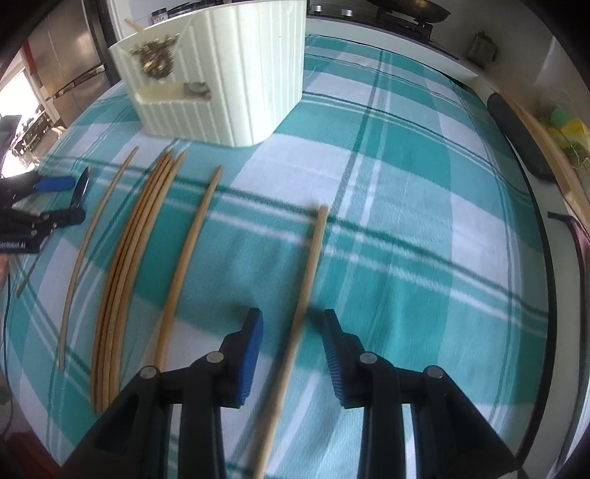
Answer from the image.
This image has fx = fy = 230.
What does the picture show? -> Black gripper fingers reach toward a thin wooden stick on a checked cloth, with more sticks and a ribbed cream container nearby.
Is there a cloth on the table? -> Yes, a checked cloth covers the table.
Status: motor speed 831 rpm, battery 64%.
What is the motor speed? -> 831 rpm
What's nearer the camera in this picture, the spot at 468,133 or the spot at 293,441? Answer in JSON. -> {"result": "spot at 293,441"}
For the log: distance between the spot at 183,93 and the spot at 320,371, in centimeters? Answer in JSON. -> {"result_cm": 22.8}
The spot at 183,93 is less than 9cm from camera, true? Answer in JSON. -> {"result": false}
